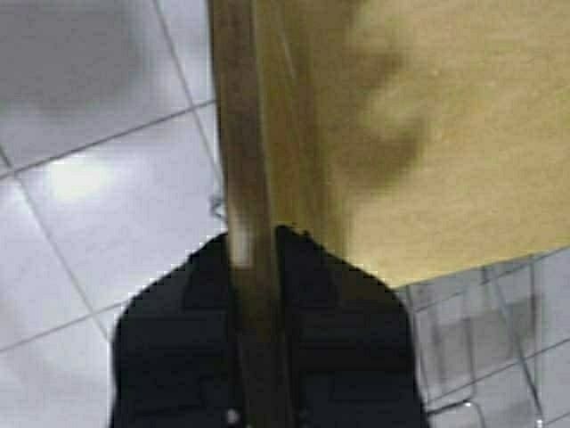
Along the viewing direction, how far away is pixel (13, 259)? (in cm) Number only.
87.6
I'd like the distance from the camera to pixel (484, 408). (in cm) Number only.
128.9
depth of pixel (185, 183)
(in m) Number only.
0.886
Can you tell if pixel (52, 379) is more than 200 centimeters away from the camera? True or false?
False.
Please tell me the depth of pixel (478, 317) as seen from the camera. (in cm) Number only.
116.4
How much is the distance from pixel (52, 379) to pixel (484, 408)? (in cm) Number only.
88.9
